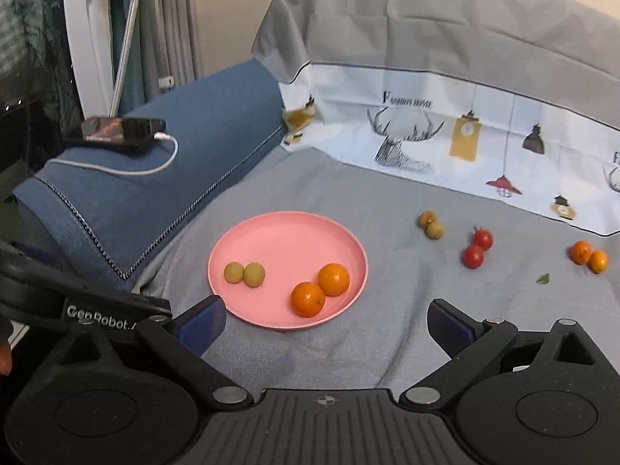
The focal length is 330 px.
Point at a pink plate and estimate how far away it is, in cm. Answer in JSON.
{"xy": [282, 232], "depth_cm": 46.9}
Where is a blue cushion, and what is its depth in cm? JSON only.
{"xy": [156, 179], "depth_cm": 38.4}
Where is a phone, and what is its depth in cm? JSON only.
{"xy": [113, 131], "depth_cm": 37.5}
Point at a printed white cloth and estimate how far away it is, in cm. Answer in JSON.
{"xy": [483, 136], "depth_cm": 66.8}
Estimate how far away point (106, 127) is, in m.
0.38
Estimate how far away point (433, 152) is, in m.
0.68
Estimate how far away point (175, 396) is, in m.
0.05
